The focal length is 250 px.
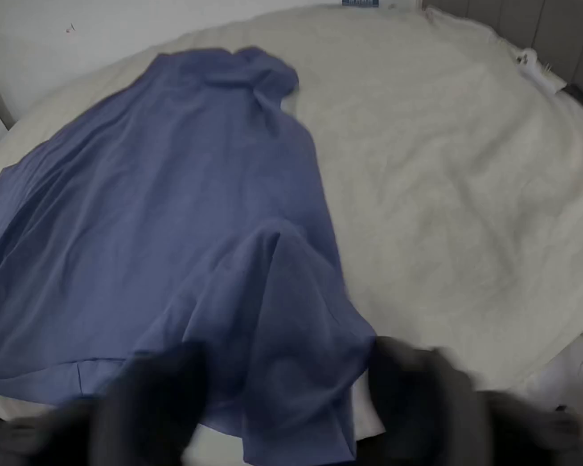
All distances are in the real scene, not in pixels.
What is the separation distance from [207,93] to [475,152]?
31.8 cm

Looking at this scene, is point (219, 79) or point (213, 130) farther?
point (219, 79)

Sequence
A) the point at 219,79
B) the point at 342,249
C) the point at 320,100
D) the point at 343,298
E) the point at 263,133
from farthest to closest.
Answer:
the point at 219,79, the point at 320,100, the point at 263,133, the point at 342,249, the point at 343,298

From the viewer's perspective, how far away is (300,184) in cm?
18.9

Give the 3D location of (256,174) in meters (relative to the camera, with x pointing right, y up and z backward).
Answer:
(-0.028, 0.047, -0.202)

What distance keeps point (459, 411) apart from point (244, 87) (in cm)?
34.9

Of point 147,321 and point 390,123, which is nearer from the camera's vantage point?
point 147,321

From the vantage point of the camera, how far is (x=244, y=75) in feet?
0.943

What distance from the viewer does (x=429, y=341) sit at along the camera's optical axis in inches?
4.83

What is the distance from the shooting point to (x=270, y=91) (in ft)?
0.882

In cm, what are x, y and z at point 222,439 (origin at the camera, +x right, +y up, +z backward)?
(-3.8, -11.4, -10.6)

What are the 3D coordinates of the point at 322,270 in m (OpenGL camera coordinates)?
(0.018, -0.021, -0.143)

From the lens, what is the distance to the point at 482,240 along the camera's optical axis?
15.0 centimetres

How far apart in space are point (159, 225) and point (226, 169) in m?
0.074

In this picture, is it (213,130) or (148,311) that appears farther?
(213,130)

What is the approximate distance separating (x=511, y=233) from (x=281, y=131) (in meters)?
0.217

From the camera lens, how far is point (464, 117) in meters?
0.236

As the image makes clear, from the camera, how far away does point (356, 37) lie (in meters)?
0.419

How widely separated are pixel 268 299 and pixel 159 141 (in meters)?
0.224

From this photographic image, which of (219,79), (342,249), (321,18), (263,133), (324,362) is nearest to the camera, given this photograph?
(324,362)

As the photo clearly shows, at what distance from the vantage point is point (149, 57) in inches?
21.72

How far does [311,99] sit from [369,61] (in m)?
0.166

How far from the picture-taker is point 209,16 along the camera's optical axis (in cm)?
76.0
